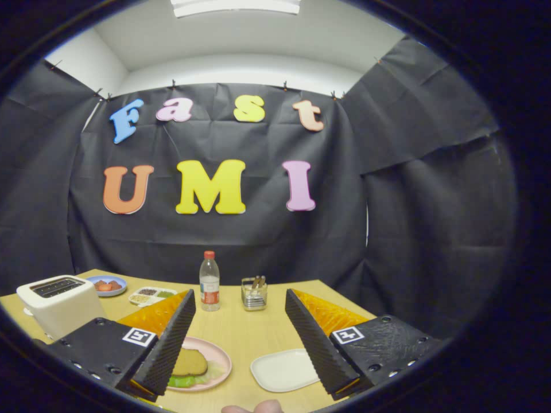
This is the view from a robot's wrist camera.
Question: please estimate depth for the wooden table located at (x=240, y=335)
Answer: Looks like 35.3 cm.

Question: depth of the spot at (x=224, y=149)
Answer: Close to 94.6 cm.

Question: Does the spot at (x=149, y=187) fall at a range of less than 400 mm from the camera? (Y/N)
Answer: N.

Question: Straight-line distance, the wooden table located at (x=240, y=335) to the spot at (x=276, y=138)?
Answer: My estimate is 108.6 cm.

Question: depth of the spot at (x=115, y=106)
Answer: Its depth is about 72.4 cm.

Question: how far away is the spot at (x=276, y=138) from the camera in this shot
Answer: The depth is 103.3 cm.

